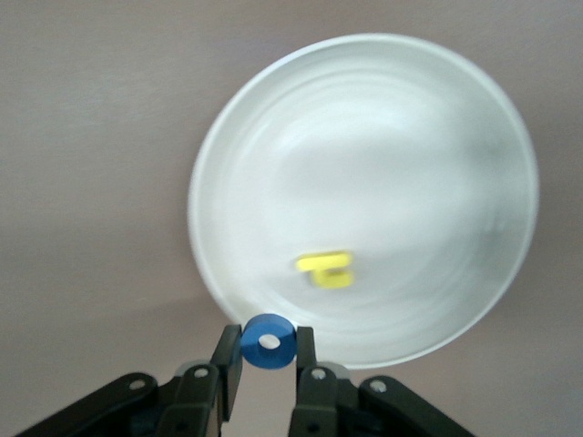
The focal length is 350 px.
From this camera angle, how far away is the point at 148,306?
0.248m

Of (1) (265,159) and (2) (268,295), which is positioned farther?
(2) (268,295)

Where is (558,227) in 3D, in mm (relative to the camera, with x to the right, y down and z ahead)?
(176, 5, 232)

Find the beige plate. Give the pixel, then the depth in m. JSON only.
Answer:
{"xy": [409, 136], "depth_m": 0.212}

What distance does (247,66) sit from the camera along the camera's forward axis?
206mm

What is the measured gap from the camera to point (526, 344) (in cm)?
25.5

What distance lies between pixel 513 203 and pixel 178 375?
20.1cm

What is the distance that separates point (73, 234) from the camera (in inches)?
9.20

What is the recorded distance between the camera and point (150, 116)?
21.3 centimetres

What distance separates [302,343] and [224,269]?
95 mm

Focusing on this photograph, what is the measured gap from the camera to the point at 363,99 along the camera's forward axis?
0.204m

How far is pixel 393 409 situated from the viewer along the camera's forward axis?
98 mm

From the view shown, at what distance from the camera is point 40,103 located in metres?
0.211

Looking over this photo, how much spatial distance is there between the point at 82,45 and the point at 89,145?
0.057 meters

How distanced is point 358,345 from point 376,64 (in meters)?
0.176

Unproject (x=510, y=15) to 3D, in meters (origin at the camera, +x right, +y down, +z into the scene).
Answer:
(0.123, -0.117, 0.199)

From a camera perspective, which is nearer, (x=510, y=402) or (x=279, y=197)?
(x=279, y=197)

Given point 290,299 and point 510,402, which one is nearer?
point 290,299
